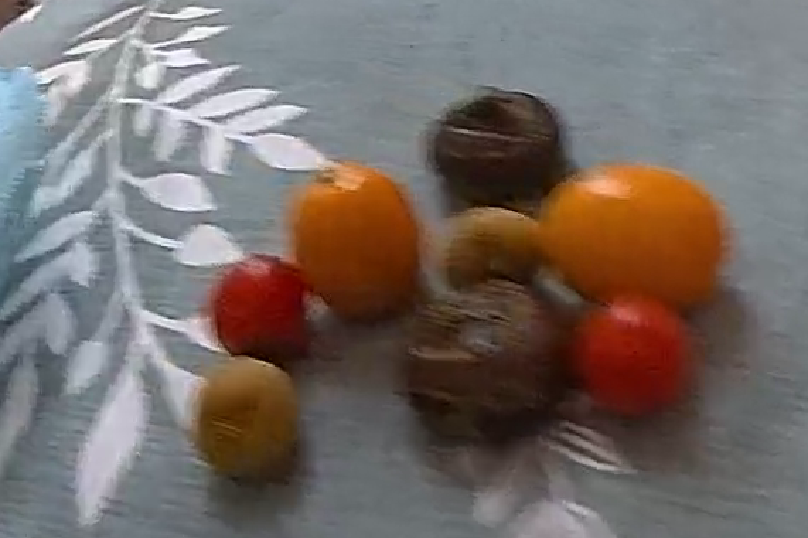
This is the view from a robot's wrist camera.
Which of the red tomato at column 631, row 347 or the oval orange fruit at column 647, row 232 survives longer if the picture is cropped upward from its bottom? the oval orange fruit
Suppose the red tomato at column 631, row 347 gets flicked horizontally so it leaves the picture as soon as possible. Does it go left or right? right
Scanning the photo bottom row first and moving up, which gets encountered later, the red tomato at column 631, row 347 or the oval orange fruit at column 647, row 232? the oval orange fruit
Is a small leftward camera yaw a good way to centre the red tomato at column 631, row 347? no
